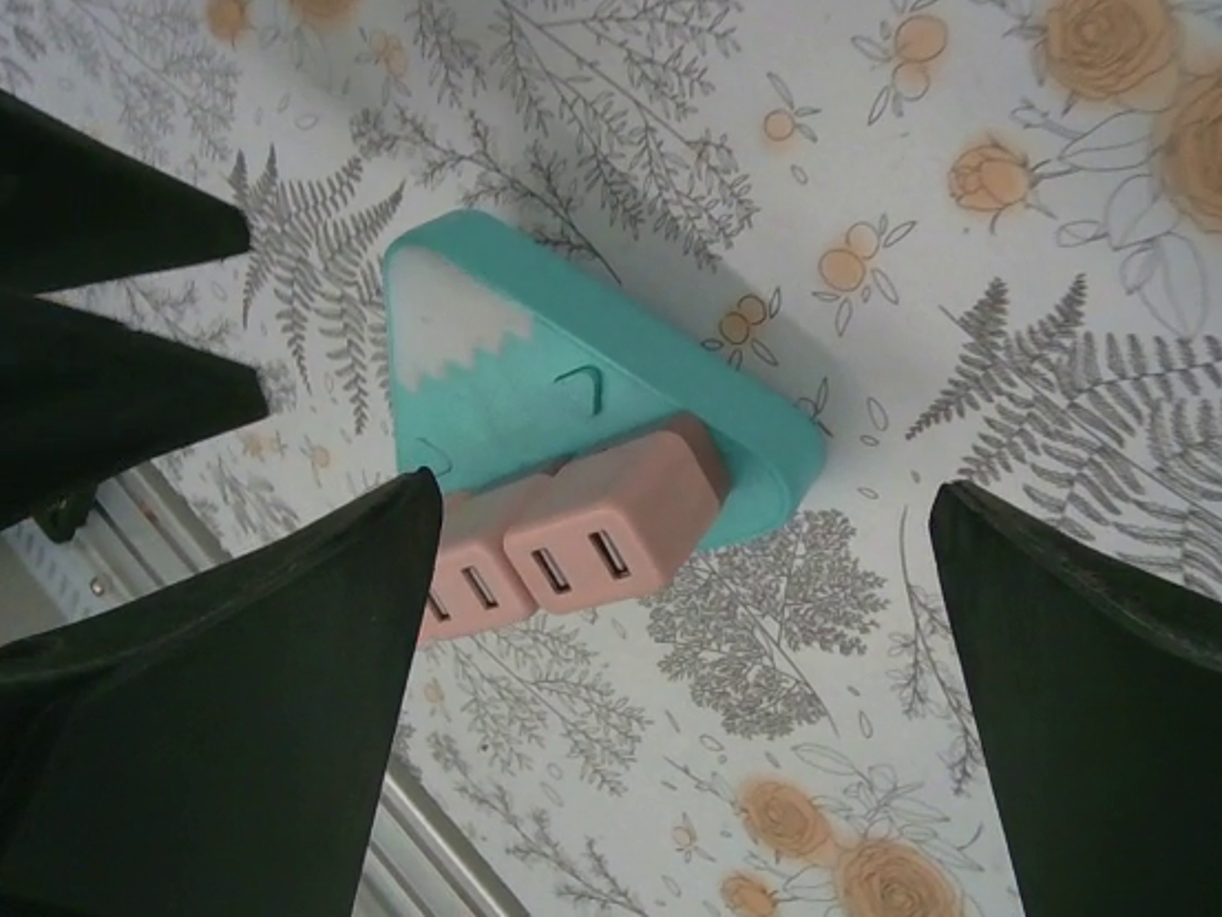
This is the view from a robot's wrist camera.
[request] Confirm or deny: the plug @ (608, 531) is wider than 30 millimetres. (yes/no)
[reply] yes
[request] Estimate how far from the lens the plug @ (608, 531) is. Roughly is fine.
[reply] about 8 inches
